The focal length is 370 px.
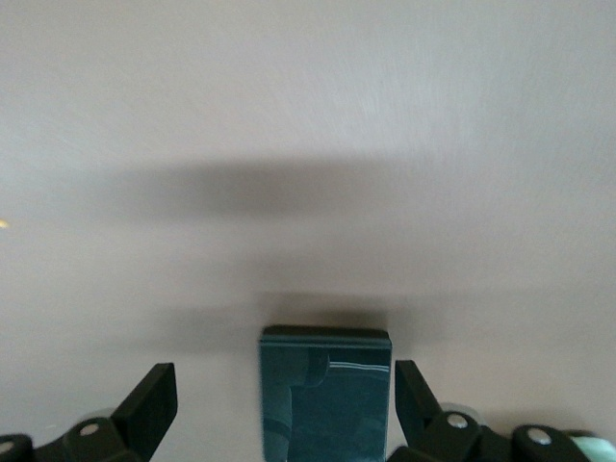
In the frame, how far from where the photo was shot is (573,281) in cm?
18.8

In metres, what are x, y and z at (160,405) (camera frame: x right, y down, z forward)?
(-0.054, 0.062, 0.133)

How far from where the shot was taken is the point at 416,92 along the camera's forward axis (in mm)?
172

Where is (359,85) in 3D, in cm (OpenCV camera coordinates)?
(2.3, -6.8, 17.2)

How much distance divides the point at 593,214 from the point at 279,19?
17.6cm

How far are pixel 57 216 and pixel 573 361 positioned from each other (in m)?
0.29

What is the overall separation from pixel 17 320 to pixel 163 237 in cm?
10.3

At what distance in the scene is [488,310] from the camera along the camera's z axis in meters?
0.19

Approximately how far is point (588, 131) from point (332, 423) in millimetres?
190

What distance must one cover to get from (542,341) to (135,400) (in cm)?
19.5

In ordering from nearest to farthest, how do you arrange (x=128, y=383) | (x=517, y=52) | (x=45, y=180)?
(x=517, y=52), (x=45, y=180), (x=128, y=383)

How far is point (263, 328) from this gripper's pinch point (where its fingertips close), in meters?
0.04

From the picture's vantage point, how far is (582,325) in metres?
0.19

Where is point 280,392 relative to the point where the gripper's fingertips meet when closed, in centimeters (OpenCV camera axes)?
(-0.5, 2.3, 2.8)

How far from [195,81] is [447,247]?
14.7cm

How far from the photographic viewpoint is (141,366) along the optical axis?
21.3 centimetres

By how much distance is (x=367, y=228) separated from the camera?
18.8cm

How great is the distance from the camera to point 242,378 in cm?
21.1

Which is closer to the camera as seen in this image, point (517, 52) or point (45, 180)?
point (517, 52)

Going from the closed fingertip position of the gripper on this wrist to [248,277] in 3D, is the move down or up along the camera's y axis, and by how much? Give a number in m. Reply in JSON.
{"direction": "up", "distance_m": 0.036}

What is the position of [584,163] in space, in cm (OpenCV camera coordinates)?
(13.0, -3.3, 17.4)

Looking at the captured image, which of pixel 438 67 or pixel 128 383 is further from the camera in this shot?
pixel 128 383

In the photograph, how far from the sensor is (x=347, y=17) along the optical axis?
166 mm

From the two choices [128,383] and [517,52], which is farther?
[128,383]

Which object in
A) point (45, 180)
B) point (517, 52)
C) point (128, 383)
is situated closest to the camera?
point (517, 52)

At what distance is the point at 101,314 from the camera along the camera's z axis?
0.680ft

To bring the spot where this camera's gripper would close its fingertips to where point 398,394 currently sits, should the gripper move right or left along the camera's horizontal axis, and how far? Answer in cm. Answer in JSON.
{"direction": "right", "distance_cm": 4.4}
